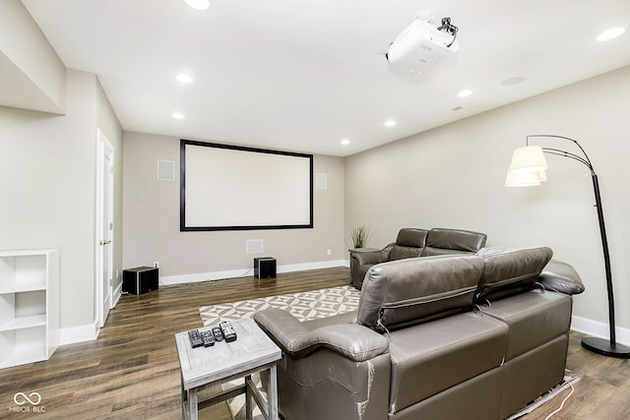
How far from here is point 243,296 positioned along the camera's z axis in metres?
4.30

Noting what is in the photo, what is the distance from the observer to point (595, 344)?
2.66 meters

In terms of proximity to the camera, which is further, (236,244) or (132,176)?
(236,244)

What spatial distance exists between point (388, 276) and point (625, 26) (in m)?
2.86

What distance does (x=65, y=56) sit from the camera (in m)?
2.53

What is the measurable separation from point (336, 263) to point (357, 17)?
551cm

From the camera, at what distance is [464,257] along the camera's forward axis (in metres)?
1.55

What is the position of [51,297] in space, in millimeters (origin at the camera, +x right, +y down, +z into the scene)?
(-2384, 793, 2520)

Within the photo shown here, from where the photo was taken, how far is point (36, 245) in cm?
262

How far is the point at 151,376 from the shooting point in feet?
7.23

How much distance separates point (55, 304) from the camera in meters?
2.59

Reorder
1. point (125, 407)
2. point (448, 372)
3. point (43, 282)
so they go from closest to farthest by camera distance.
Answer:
point (448, 372) → point (125, 407) → point (43, 282)

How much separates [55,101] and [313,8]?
240 cm

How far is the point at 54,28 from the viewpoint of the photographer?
217 cm

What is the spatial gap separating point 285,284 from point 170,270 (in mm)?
2103

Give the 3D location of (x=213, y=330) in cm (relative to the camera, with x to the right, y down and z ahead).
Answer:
(-56, 67, 154)

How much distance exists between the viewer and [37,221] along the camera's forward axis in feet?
8.61

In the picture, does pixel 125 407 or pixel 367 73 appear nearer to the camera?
pixel 125 407

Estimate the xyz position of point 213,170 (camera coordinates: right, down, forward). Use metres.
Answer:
(-2.00, -0.77, 5.45)

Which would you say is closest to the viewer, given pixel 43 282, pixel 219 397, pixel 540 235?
pixel 219 397

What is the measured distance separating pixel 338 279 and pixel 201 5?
463cm

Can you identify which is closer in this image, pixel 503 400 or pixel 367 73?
pixel 503 400

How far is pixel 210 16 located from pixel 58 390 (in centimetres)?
295
